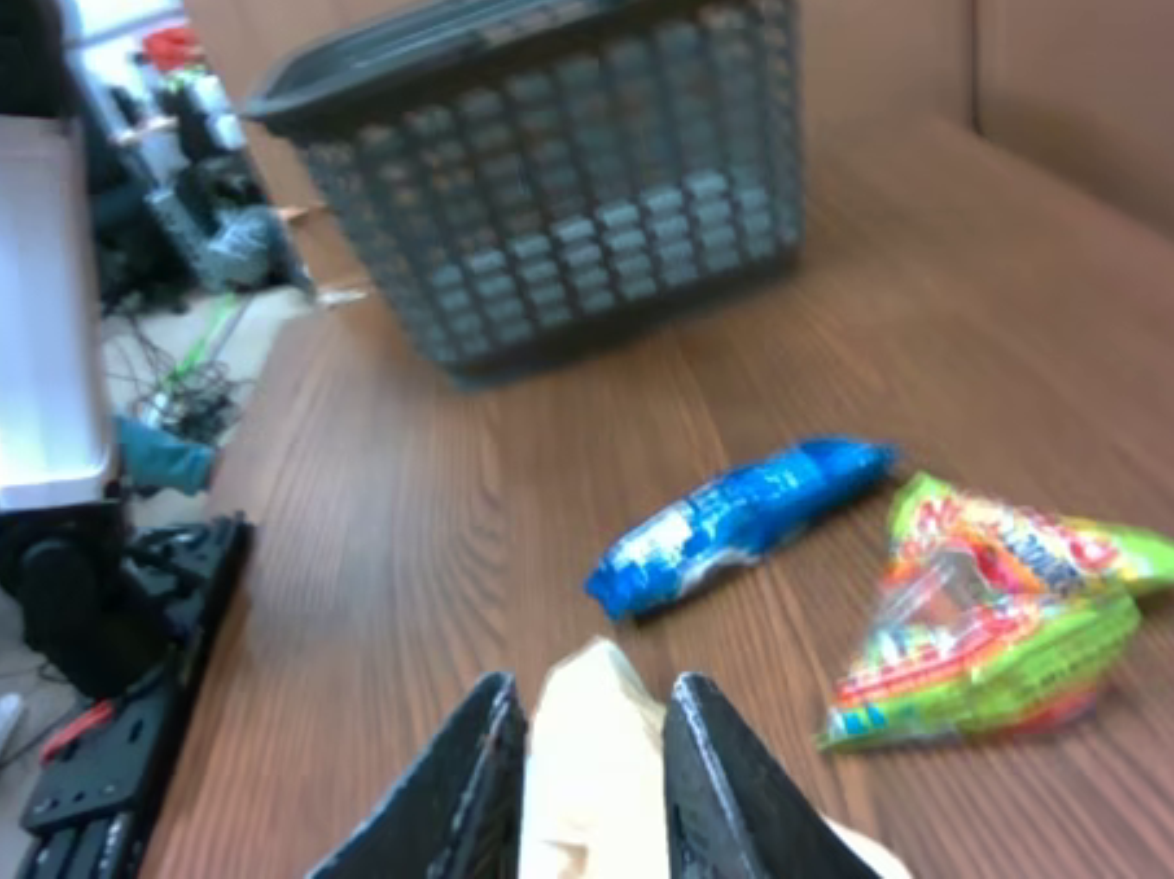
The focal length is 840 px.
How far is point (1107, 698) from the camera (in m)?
0.37
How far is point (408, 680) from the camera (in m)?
0.49
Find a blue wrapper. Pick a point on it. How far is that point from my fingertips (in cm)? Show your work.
Where the fingertips would meet: pixel (589, 717), depth ≈ 9.5 cm
Blue wrapper: pixel (758, 504), depth ≈ 47.3 cm
Ahead = object depth − fingertip depth = 47.3 − 9.5 = 37.8 cm
Right of the fingertips ≈ 9.4 cm
Down from the fingertips ≈ 1.9 cm
Straight-line distance = √(ahead² + right² + down²) = √(37.8² + 9.4² + 1.9²) = 39.0 cm
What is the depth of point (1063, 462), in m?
0.48
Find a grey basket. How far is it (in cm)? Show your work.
Position in the image: (542, 128)
Edges: (347, 234), (793, 65)
Size in pixels = √((793 − 347)² + (234 − 65)²) = 477 px
Physical size ≈ 35.1 cm
Distance from the camera = focal length × physical size ÷ size in pixels = 840 × 35.1 ÷ 477 = 61.8 cm
